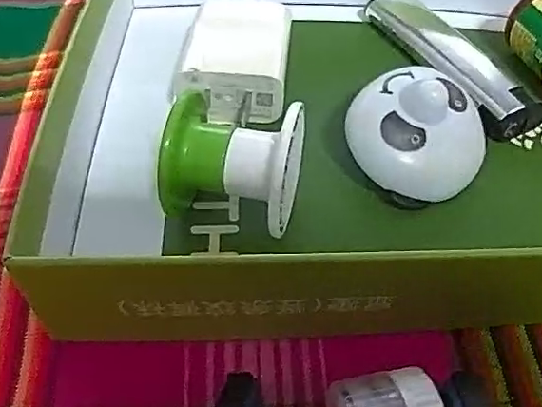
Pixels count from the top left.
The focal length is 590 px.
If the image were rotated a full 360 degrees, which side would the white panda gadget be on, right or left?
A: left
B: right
B: right
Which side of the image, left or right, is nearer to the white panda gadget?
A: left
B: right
B: right
